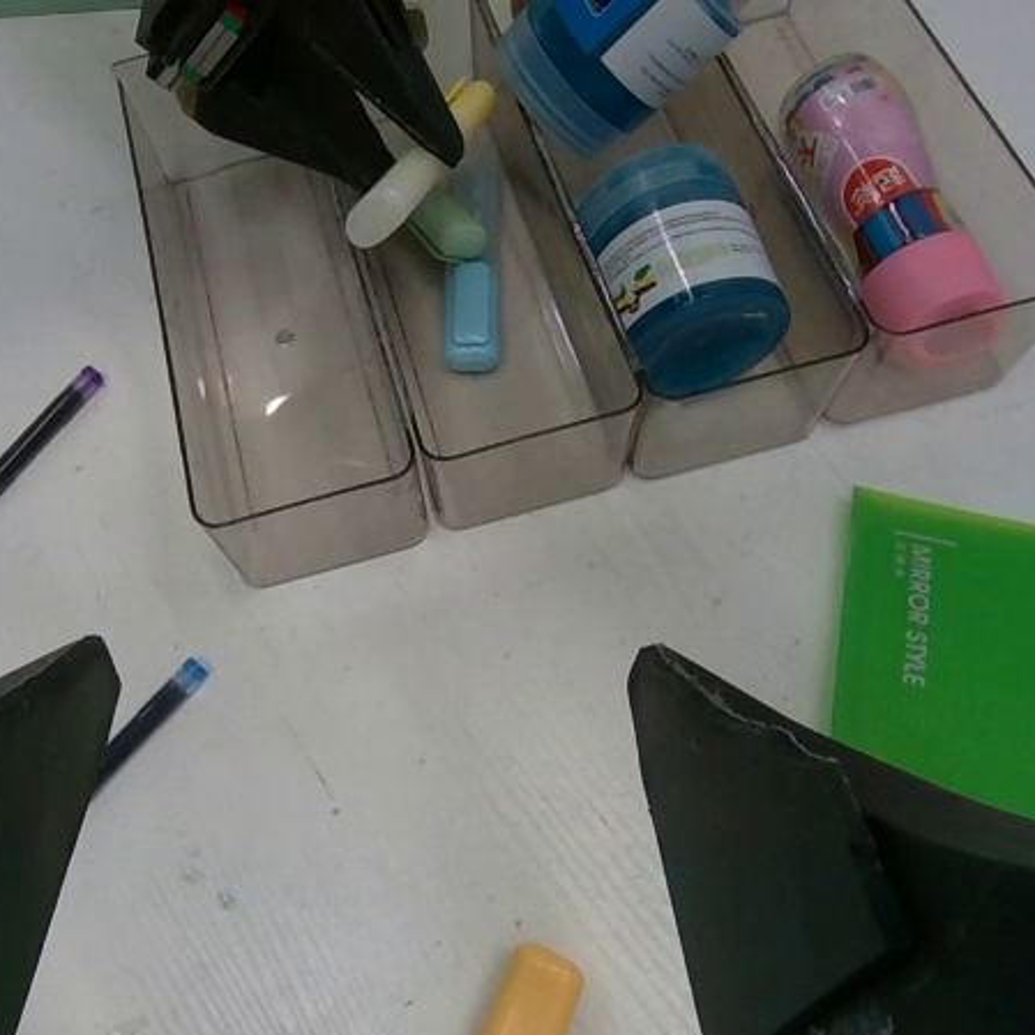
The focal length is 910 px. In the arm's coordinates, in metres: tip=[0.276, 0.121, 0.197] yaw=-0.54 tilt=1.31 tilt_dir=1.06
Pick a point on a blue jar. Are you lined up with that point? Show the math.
Blue jar: pixel (701, 305)
Spot straight below the gripper: (436, 827)
Error right in the image ~ 0.096 m
Error up in the image ~ 0.163 m
Image right, in the arm's axes = (cos(yaw), sin(yaw)) = (cos(-0.54), sin(-0.54)) = (0.858, -0.514)
Image up, in the arm's axes = (-sin(yaw), cos(yaw)) = (0.514, 0.858)
Move = error right * image right + error up * image up = 0.096 * (0.858, -0.514) + 0.163 * (0.514, 0.858) = (0.166, 0.091) m
New position = tip + move = (0.276, 0.121) + (0.166, 0.091) = (0.442, 0.212) m
Distance to move = sqrt(0.166**2 + 0.091**2) = 0.189 m
Lined up (within 0.02 m)? 0.189 >= 0.02, so no
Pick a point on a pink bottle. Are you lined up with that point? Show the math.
Pink bottle: pixel (856, 144)
Spot straight below the gripper: (436, 827)
Error right in the image ~ 0.169 m
Error up in the image ~ 0.252 m
Image right, in the arm's axes = (cos(yaw), sin(yaw)) = (cos(-0.54), sin(-0.54)) = (0.858, -0.514)
Image up, in the arm's axes = (-sin(yaw), cos(yaw)) = (0.514, 0.858)
Move = error right * image right + error up * image up = 0.169 * (0.858, -0.514) + 0.252 * (0.514, 0.858) = (0.275, 0.129) m
New position = tip + move = (0.276, 0.121) + (0.275, 0.129) = (0.551, 0.250) m
Distance to move = sqrt(0.275**2 + 0.129**2) = 0.304 m
Lined up (within 0.02 m)? 0.304 >= 0.02, so no
